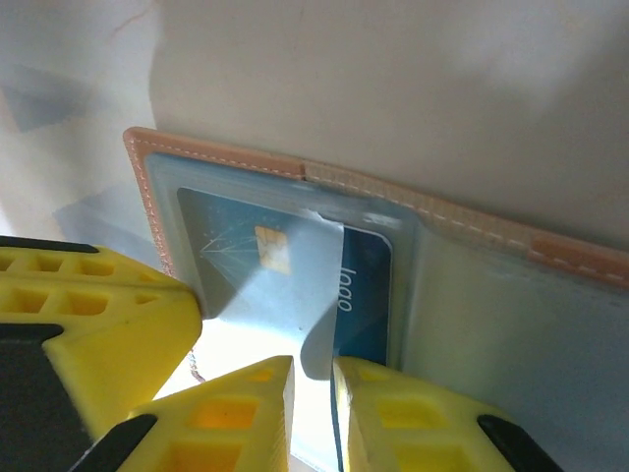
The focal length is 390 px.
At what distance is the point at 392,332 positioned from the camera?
78 mm

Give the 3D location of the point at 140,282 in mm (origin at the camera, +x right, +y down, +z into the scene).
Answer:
(-49, 13, 108)

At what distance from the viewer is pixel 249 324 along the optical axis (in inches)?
4.21

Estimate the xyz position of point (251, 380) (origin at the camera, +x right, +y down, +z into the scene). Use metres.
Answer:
(-0.012, 0.029, 0.077)

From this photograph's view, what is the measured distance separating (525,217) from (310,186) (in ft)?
0.125

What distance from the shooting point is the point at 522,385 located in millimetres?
69

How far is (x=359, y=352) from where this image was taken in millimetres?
85

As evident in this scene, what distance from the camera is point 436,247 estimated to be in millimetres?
65

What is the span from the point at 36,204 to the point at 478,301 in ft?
0.728

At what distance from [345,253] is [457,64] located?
0.119ft

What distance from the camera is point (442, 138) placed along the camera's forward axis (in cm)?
6.0

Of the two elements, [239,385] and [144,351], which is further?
[144,351]

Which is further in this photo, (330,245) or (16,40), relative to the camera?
(16,40)

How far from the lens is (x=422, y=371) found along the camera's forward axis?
0.079 meters

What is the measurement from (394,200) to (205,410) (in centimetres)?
5.1

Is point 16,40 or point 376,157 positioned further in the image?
point 16,40

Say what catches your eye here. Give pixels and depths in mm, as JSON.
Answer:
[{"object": "blue credit card", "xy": [359, 295], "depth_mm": 77}]

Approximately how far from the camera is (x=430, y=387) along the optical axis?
0.241ft
